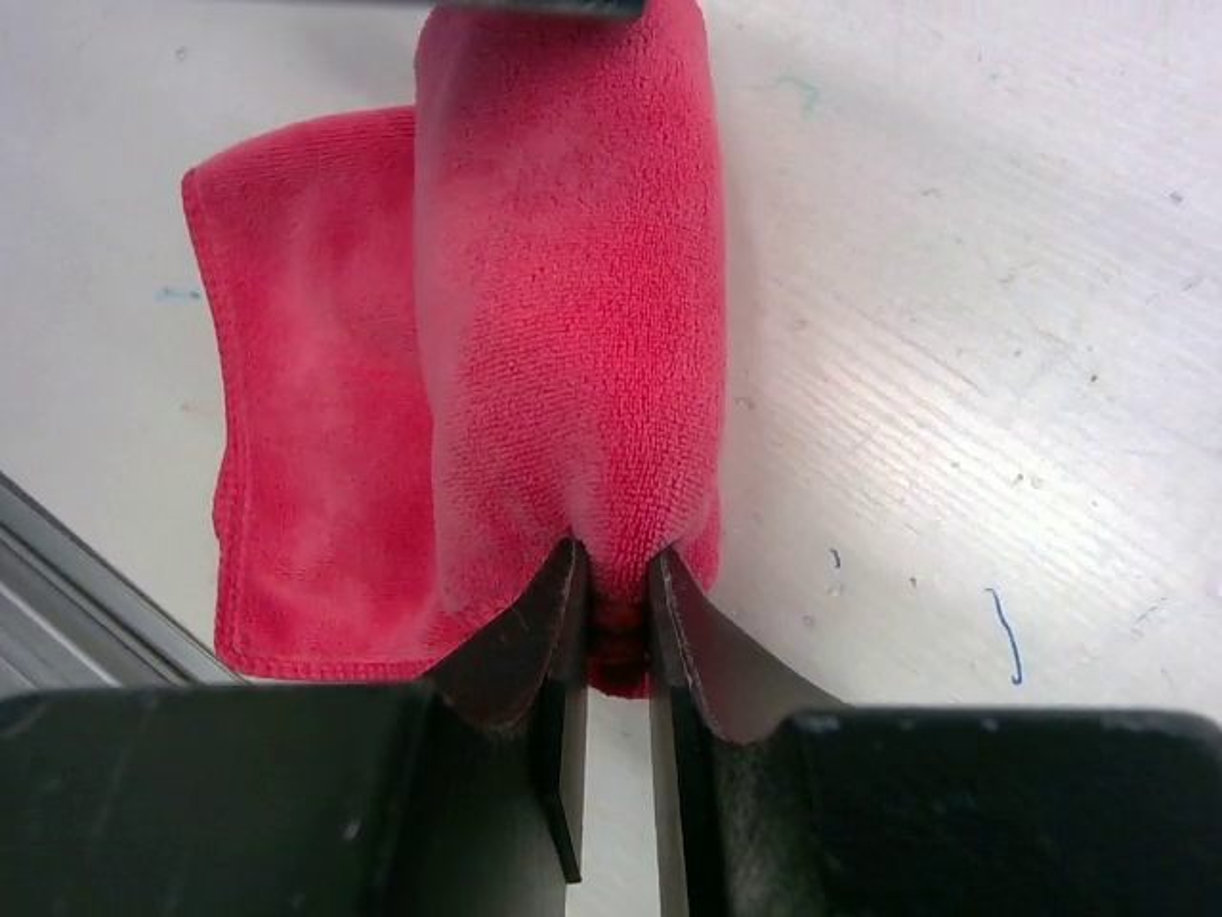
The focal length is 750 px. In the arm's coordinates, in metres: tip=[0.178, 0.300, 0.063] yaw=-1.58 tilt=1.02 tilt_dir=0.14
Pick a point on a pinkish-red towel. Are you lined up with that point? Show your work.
Pinkish-red towel: at (468, 287)
Where the gripper would land if it went straight down: (619, 560)
Error right in the picture ≈ -0.027 m
Error up in the picture ≈ 0.054 m
Picture right, in the arm's axes = (cos(yaw), sin(yaw)) = (cos(-1.58), sin(-1.58)) = (-0.009, -1.000)
Picture up, in the arm's axes = (-sin(yaw), cos(yaw)) = (1.000, -0.009)
Move = error right × picture right + error up × picture up = -0.027 × (-0.009, -1.000) + 0.054 × (1.000, -0.009) = (0.054, 0.027) m
Target = tip + move = (0.178, 0.300) + (0.054, 0.027) = (0.232, 0.327) m
Length of the move = √(0.054² + 0.027²) = 0.060 m
Lined up (within 0.02 m)? 0.060 ≥ 0.02, so no
